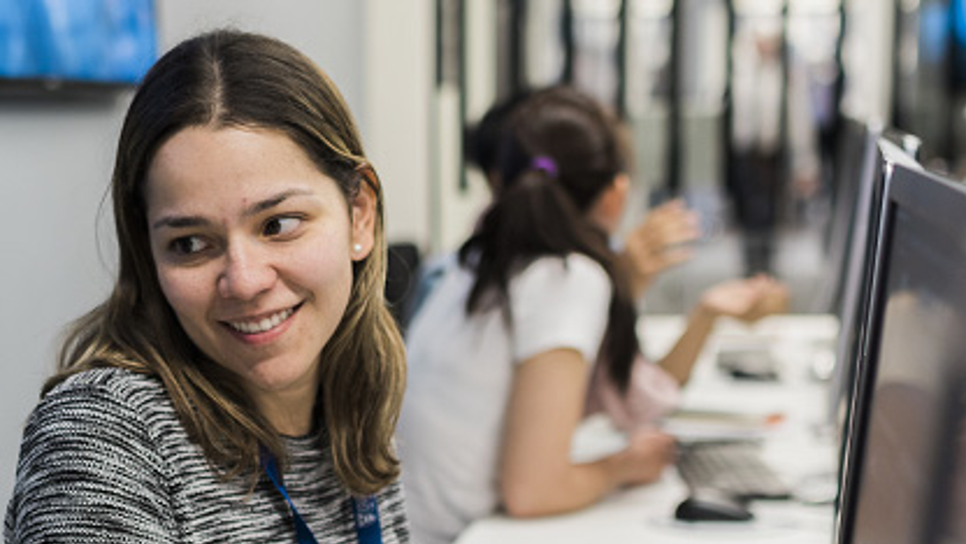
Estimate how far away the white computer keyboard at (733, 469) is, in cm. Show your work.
Endpoints: (678, 474), (780, 475)
True span ≈ 16.3 cm
Span in pixels = √((780 − 678)² + (475 − 474)²) = 102 px
Focal length ≈ 1710 px
Distance = focal length × true span ÷ span in pixels = 1710 × 16.3 ÷ 102 = 273.3 cm
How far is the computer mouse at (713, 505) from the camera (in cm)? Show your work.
Endpoints: (672, 512), (753, 512)
True span ≈ 11.3 cm
Span in pixels = 753 − 672 = 81 px
Distance = focal length × true span ÷ span in pixels = 1710 × 11.3 ÷ 81 = 238.6 cm
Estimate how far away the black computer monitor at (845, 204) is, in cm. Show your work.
Endpoints: (859, 121), (826, 311)
True span ≈ 37.8 cm
Span in pixels = √((859 − 826)² + (311 − 121)²) = 193 px
Distance = focal length × true span ÷ span in pixels = 1710 × 37.8 ÷ 193 = 334.9 cm
